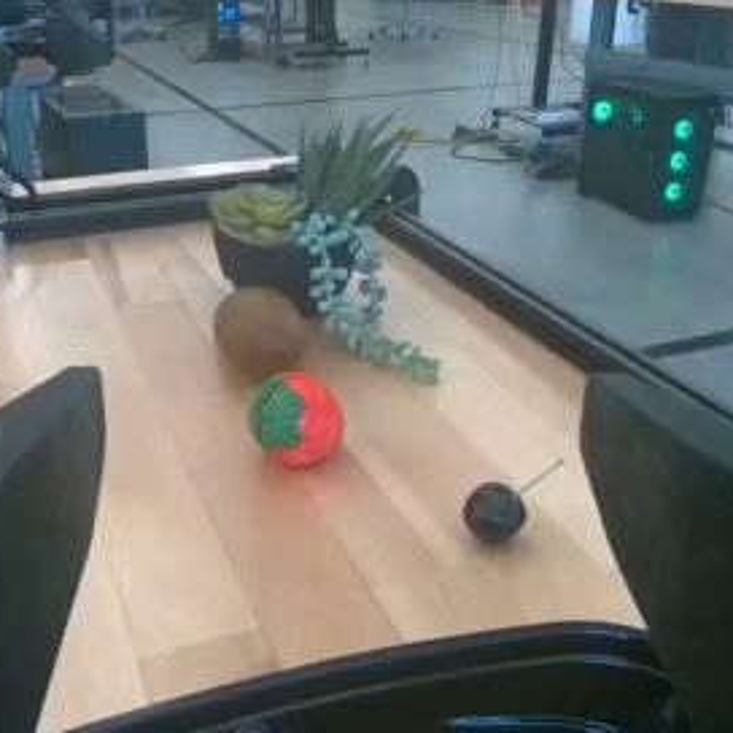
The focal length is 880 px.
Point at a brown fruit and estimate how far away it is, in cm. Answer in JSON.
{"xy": [257, 322], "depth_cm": 49.1}
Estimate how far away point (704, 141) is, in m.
3.12
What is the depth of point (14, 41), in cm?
58.3
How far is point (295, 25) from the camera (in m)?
4.38
